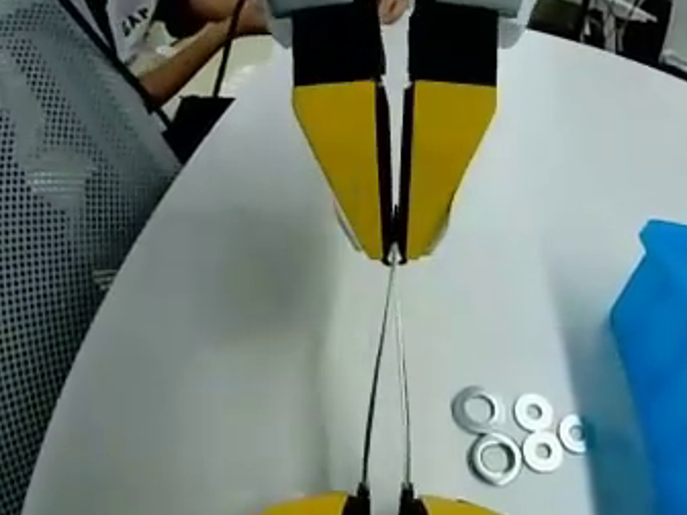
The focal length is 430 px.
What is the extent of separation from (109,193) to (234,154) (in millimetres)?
82

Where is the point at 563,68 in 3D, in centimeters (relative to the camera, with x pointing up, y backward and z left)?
(24.0, -44.4, -25.9)

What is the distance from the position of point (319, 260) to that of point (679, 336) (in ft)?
0.504

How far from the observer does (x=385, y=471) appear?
12.9 centimetres

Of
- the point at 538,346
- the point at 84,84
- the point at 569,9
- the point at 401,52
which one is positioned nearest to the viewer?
the point at 538,346

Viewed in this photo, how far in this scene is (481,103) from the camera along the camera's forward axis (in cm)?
9.7

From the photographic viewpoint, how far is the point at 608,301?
0.182 meters

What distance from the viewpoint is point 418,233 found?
108mm

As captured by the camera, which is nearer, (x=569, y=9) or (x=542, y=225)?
(x=542, y=225)

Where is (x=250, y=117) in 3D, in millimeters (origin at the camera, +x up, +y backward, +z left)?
(103, -301, 69)

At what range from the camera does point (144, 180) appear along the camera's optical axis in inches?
9.38

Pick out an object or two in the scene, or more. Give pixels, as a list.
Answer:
- tweezers [377, 387]

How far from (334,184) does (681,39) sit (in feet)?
15.184

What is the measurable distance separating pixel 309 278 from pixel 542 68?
1.348 ft

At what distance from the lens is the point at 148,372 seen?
153 mm

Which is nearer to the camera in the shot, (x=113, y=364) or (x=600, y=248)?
(x=113, y=364)

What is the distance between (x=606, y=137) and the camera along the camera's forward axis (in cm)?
31.1

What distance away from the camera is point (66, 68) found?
186 millimetres
